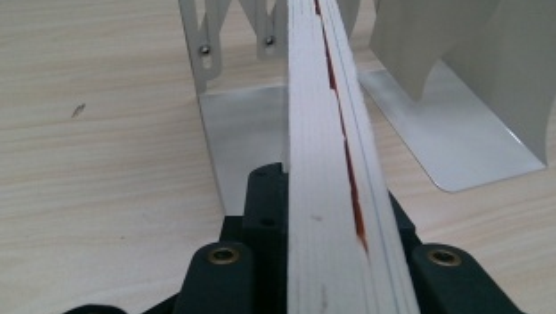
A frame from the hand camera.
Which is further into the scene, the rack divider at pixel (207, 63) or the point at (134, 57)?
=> point at (134, 57)
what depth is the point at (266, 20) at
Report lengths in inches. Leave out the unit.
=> 11.1
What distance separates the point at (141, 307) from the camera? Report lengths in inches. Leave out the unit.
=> 7.4
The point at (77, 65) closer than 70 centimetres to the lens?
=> yes
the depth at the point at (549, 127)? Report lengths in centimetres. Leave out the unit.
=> 29.7
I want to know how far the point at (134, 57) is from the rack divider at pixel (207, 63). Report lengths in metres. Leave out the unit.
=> 0.087
